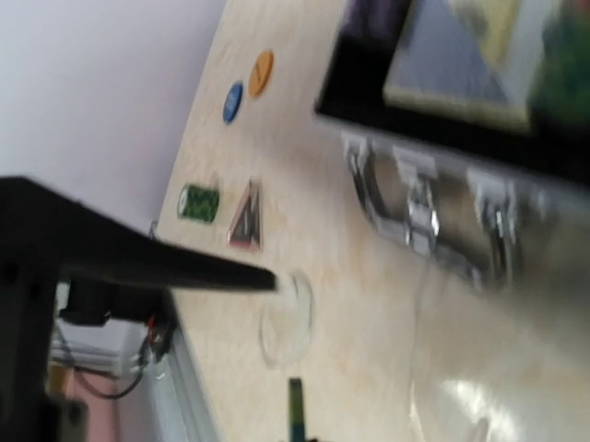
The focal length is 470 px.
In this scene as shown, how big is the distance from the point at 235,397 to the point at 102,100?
537 mm

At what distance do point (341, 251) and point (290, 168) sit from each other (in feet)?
0.35

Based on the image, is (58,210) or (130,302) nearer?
(58,210)

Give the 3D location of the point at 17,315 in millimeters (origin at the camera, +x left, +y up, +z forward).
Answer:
(83, -28, 129)

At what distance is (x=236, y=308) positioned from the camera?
40.1cm

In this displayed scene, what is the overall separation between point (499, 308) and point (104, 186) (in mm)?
704

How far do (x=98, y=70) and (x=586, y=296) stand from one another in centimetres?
72.2

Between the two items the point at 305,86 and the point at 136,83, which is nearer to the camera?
the point at 305,86

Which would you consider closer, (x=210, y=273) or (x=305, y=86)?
(x=210, y=273)

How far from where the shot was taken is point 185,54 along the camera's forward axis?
725 millimetres

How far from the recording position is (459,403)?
0.18 meters

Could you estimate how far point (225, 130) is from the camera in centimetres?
53.7

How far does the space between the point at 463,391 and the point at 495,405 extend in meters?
0.02

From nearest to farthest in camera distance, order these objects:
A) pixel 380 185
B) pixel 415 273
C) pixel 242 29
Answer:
1. pixel 415 273
2. pixel 380 185
3. pixel 242 29

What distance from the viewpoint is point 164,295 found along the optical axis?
1.981 feet

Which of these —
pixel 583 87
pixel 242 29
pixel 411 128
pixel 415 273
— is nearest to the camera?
pixel 583 87

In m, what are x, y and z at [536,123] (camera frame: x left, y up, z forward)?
(-0.080, 0.032, 0.141)

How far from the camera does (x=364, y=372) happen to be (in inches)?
9.22

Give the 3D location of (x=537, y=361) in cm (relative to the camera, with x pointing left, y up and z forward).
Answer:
(-8.8, -5.0, 15.2)

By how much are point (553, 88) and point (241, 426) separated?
319mm

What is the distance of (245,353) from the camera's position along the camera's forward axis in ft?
1.20

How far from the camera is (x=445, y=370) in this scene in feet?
0.62

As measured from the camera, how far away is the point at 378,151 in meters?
0.22
